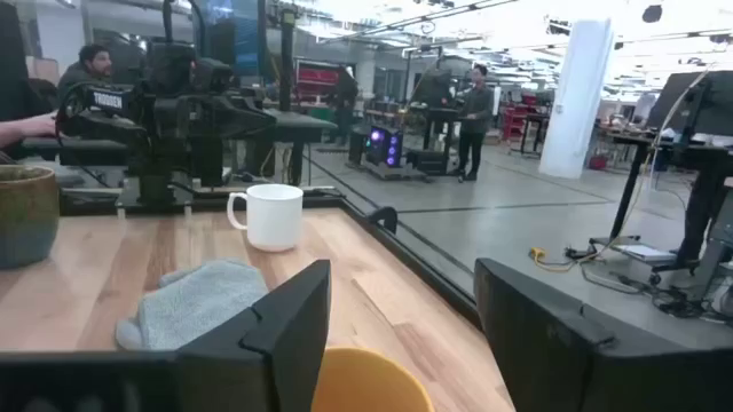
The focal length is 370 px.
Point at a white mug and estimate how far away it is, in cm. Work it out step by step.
Location: (270, 215)
Edges: (265, 184), (265, 251)
Apparent size = 251 - 184 = 67 px
True size ≈ 10.4 cm
Depth = focal length · true size / apparent size = 370 · 10.4 / 67 = 57.4 cm
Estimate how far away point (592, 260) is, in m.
3.043
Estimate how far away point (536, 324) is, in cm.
7.4
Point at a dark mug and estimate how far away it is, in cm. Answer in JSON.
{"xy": [25, 223], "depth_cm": 43.9}
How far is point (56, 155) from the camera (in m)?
0.892
